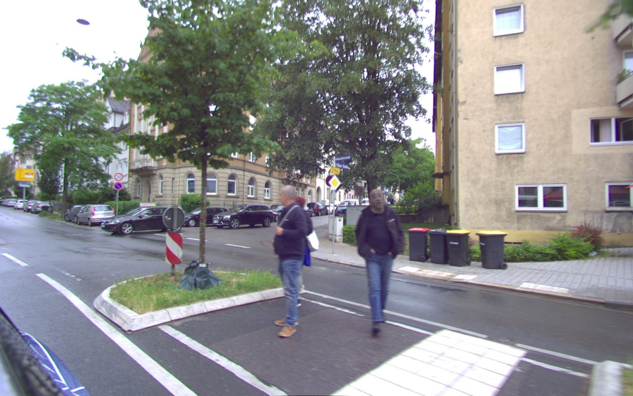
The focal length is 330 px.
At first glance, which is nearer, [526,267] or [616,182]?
[526,267]

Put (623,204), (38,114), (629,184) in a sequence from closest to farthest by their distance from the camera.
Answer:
(629,184) → (623,204) → (38,114)

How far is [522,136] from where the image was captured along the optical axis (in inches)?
593

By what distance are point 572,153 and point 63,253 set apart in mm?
19911

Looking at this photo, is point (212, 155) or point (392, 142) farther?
point (392, 142)

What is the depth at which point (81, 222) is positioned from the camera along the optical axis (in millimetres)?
23980

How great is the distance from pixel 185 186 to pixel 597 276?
29.8 meters

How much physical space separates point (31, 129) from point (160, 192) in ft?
36.3

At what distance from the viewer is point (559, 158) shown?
568 inches

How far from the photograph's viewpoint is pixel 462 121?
52.0ft

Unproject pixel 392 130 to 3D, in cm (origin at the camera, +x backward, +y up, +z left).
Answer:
(-1546, 305, -381)

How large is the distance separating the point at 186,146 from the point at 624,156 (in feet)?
56.4

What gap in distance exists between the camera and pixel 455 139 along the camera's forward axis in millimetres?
18456

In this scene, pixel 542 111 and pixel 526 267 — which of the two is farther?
pixel 542 111

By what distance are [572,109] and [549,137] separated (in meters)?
1.45

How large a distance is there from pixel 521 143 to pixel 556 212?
128 inches

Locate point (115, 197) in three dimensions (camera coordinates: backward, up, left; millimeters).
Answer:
(-34348, -107, 20490)

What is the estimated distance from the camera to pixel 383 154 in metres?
16.1

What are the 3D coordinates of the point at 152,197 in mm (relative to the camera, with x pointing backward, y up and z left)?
(-33571, -81, 16234)

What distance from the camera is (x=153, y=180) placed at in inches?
1327

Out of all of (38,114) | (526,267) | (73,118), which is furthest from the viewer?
(73,118)

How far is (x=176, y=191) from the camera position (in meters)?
31.8

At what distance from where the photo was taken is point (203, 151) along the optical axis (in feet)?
16.8
